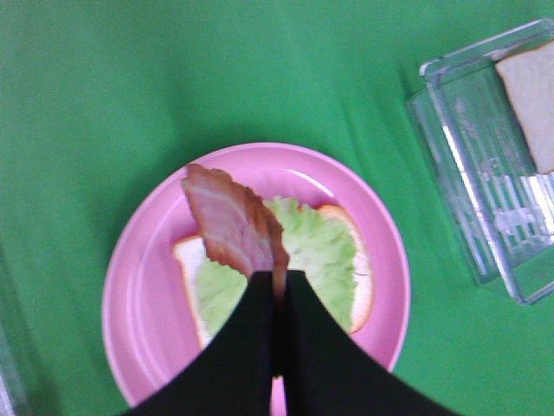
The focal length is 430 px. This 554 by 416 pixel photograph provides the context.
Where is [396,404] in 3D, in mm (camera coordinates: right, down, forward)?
(17, 30, 61)

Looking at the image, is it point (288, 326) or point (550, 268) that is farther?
point (550, 268)

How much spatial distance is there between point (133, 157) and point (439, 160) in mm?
242

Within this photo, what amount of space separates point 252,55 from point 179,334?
0.687ft

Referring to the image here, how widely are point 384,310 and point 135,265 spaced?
180 millimetres

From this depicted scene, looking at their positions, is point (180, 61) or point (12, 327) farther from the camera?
point (180, 61)

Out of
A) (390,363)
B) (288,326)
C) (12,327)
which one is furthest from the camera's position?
(390,363)

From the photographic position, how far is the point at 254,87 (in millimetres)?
325

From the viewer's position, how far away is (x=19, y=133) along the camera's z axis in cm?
28.2

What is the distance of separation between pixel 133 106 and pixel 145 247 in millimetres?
99

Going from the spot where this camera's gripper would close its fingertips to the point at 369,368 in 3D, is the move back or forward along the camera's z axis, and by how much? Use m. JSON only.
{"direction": "back", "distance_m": 0.049}

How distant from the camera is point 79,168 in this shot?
29.0 cm

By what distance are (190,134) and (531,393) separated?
1.177 ft

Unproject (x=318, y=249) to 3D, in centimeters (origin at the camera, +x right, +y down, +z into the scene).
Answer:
(3.1, 4.2, 30.0)

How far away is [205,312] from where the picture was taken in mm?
274

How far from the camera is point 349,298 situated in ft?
0.991

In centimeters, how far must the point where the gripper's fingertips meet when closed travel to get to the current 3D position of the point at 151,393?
19.4

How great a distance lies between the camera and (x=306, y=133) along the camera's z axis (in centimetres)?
33.3

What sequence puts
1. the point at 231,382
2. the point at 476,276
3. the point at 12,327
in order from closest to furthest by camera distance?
the point at 231,382, the point at 12,327, the point at 476,276

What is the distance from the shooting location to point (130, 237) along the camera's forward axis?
0.272m

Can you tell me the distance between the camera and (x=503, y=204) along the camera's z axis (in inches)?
14.59

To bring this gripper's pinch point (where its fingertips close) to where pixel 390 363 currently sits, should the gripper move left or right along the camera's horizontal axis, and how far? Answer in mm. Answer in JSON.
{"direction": "right", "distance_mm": 81}

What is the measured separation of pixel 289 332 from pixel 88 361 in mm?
242

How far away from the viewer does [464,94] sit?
14.53 inches

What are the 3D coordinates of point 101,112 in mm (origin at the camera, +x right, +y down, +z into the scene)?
(-119, -53, 296)

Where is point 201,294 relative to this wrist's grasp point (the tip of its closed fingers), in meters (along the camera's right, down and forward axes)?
(-0.047, 0.036, 0.154)
